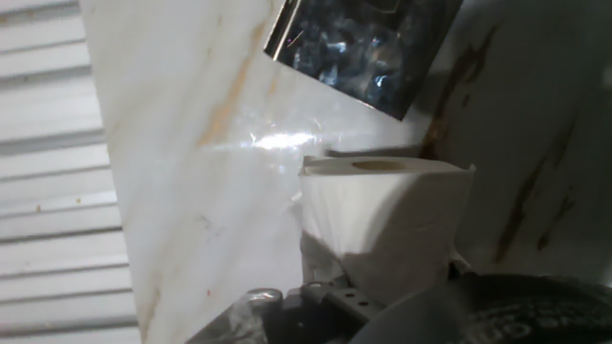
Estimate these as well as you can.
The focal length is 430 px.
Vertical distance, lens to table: 296 mm
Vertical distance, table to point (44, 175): 0 mm
